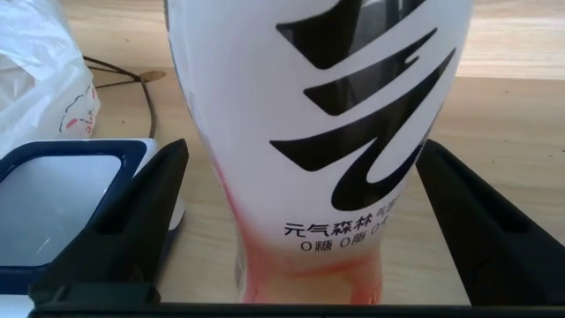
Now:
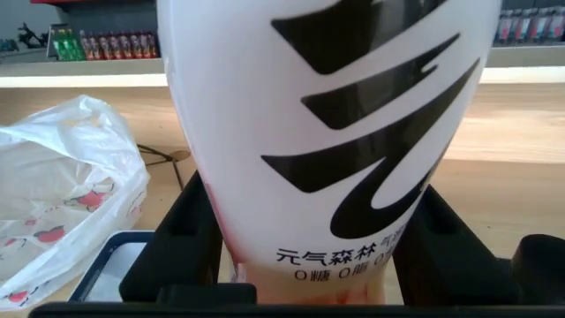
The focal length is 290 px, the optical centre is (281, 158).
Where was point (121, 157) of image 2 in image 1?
[47, 47]
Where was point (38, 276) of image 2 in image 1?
out of view
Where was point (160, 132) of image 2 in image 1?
[126, 46]
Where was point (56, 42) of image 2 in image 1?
out of view
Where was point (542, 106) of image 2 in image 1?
out of view
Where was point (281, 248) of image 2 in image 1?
moved
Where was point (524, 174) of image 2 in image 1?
out of view
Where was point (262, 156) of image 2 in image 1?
moved
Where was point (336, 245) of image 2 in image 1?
moved
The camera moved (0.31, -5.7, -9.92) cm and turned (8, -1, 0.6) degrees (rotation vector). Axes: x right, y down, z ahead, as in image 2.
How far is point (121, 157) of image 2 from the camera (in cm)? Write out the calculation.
Same point in image 1: (47, 47)
Lens distortion: small
With the camera's turn undone = (47, 47) rotated by (-8, 1, -0.6) degrees = (64, 95)
Disparity in y = 95 − 157 = -62 px
Pixels from centre = 95 − 158 = -63 px
Depth = (focal length × move down − pixels from centre × move ahead) / disparity = (290 × (-5.7) − (-63) × (-9.92)) / (-62) = (-1653 − 624.96) / (-62) = -2277.96 / (-62) = 36.7 cm
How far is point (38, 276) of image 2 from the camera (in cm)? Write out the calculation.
Same point in image 1: out of view, so can't triangulate
Depth ≈ 29.0 cm
